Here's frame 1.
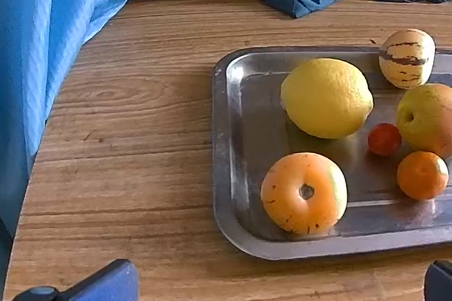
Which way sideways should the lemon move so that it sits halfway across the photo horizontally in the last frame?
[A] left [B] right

[A]

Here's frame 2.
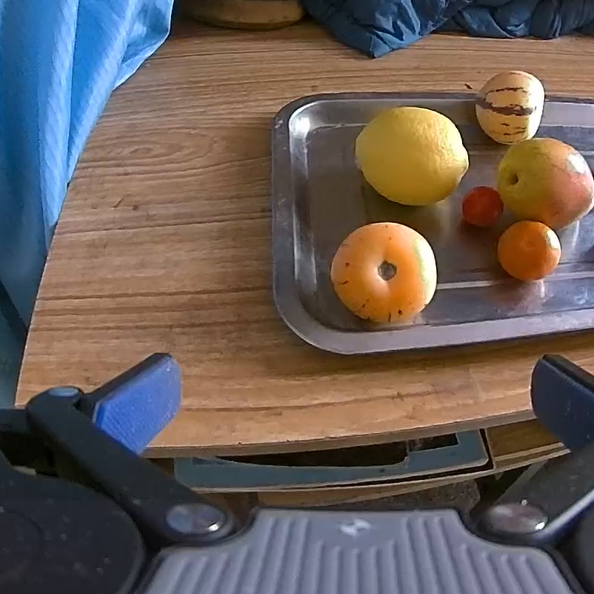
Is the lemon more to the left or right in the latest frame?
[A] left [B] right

[B]

